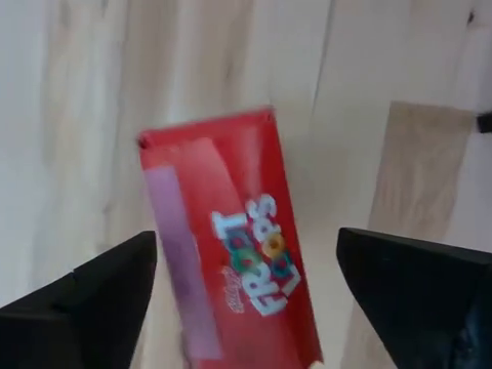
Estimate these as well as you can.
(1) Tell me whether the red cereal box @ [213, 158] is left or right of the end effector.
Solution: left
(2) What's the camera's distance to the red cereal box @ [213, 158] (centimetres)? Number only.
Solution: 10.4
